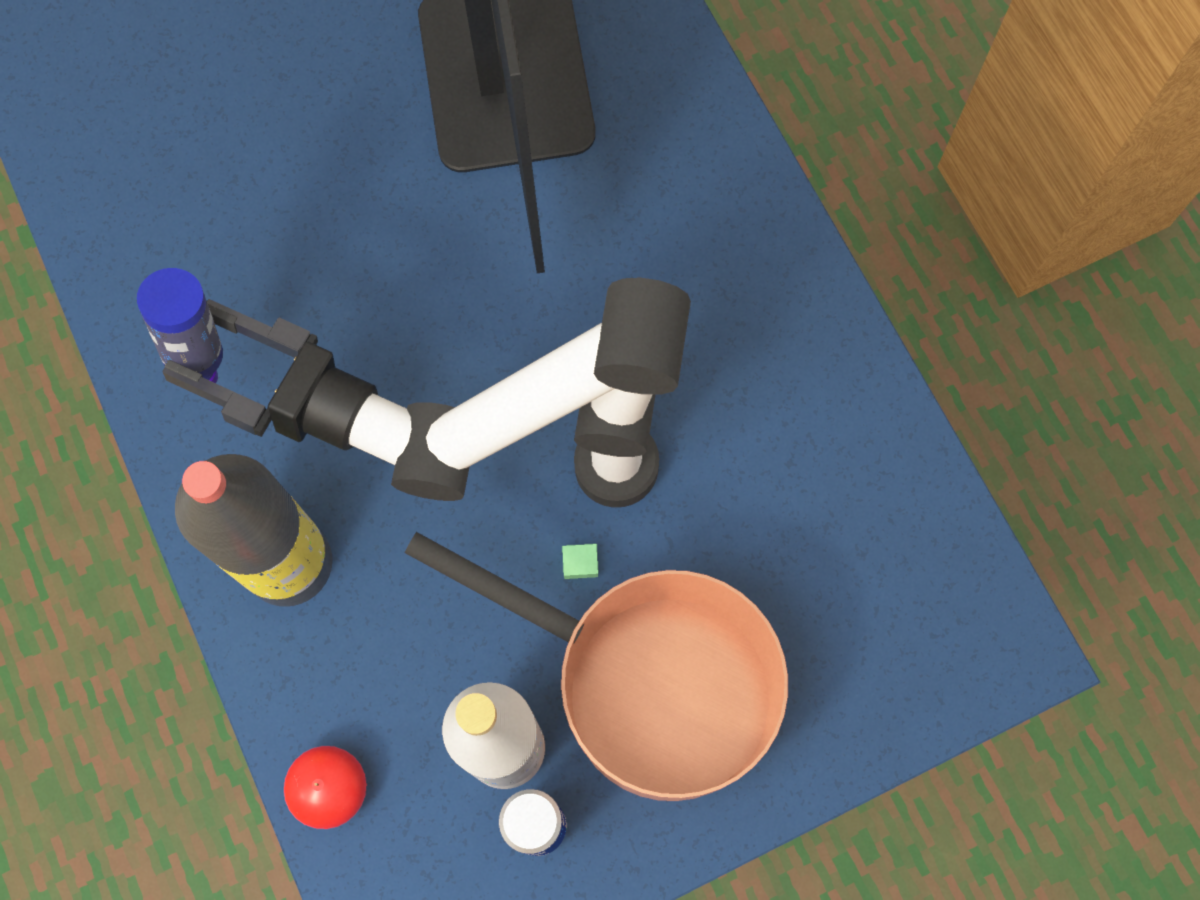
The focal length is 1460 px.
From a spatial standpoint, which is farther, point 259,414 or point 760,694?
point 760,694

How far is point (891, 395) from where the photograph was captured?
1.48m

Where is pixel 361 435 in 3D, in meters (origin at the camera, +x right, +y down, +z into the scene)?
(-0.204, -0.012, 1.249)

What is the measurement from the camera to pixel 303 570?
1346 millimetres

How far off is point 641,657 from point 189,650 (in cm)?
119.3

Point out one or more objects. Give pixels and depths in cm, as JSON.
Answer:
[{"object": "bottle", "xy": [253, 529], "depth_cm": 119.5}, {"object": "pot", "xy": [655, 675], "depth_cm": 139.9}]

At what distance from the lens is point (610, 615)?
1396 mm

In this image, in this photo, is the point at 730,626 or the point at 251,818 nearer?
the point at 730,626

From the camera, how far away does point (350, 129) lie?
1.57 metres

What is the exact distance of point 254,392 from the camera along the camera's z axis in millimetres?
1489

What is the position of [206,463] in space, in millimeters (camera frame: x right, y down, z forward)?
(-309, 11, 1144)

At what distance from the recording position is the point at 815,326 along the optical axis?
1.50 m

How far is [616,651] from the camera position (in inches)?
55.36

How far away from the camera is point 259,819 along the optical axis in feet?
7.49

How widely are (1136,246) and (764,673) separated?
4.898 ft

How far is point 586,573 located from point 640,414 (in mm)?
241

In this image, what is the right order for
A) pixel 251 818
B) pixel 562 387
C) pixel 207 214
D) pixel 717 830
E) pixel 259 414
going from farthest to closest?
pixel 251 818 → pixel 207 214 → pixel 717 830 → pixel 259 414 → pixel 562 387

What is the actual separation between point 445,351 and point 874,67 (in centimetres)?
144.7
